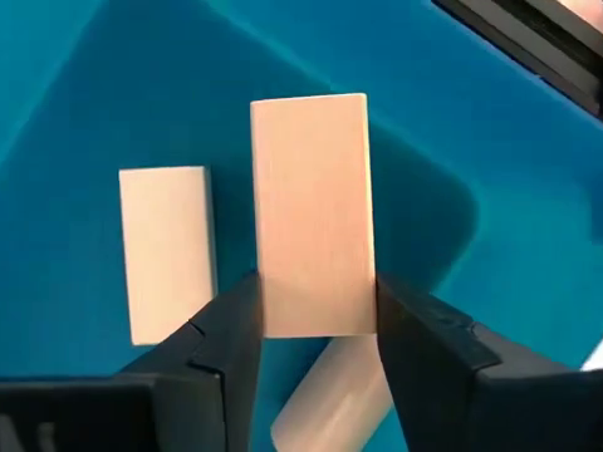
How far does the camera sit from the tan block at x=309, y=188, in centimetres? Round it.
10 cm
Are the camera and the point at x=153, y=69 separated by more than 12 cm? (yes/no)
yes
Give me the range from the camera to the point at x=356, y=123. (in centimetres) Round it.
10 cm
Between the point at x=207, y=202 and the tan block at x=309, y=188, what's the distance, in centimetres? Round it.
5 cm
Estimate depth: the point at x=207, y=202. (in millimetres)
142 mm
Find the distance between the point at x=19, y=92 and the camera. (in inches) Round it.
6 in
